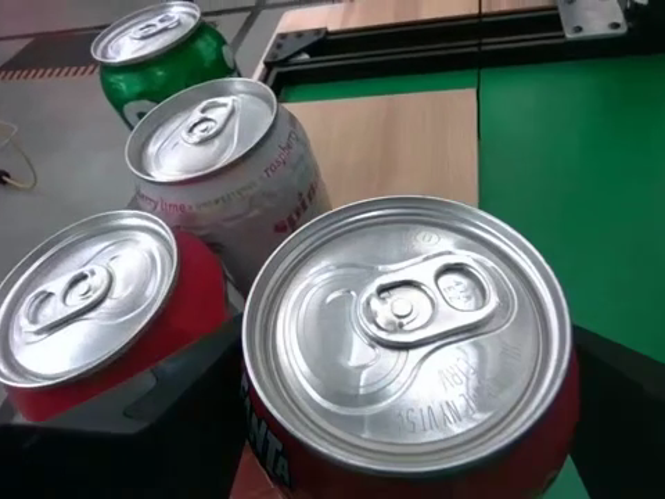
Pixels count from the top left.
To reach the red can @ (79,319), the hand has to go left.
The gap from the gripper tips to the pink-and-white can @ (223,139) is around 0.087 m.
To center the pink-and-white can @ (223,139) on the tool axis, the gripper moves 0.055 m left and 0.040 m up.
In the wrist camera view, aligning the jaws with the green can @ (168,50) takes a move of 0.095 m left and 0.072 m up.
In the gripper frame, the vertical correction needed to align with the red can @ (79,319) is 0.003 m up.
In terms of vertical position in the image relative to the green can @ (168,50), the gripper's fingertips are further down.
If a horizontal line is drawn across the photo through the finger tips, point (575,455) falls below it.
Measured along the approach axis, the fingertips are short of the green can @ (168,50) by 0.120 m.
